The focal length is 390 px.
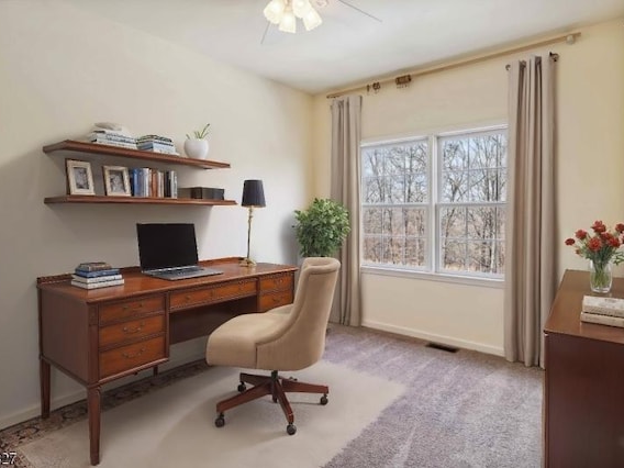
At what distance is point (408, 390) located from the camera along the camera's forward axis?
2637 mm

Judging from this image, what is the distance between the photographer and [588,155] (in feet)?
9.41

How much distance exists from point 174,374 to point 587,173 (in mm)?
3424

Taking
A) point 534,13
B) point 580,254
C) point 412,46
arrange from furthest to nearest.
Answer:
point 412,46 → point 534,13 → point 580,254

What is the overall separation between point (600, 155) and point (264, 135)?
9.03ft

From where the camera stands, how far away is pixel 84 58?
2518mm

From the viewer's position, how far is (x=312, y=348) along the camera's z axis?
221cm

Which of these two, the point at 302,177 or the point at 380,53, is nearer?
the point at 380,53

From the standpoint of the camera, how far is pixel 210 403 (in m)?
2.47

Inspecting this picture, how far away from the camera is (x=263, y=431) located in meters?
2.15

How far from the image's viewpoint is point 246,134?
3612 millimetres

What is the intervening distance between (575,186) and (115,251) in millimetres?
3376

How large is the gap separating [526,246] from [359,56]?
207cm

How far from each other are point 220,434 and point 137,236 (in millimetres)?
1411

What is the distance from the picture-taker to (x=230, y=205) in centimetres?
339

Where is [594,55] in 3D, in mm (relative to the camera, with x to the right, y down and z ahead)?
(2036, -1286, 2823)

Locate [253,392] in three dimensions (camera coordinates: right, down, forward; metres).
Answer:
(-0.35, 0.95, 2.33)

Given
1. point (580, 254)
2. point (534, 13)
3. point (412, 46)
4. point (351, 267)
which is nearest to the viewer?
point (580, 254)

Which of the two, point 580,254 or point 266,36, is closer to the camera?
point 580,254

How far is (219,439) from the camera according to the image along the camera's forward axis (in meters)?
2.06

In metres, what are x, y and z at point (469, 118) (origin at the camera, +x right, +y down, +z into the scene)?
(1.37, -1.01, 3.39)

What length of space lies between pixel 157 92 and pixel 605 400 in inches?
123

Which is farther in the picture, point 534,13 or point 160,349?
point 534,13
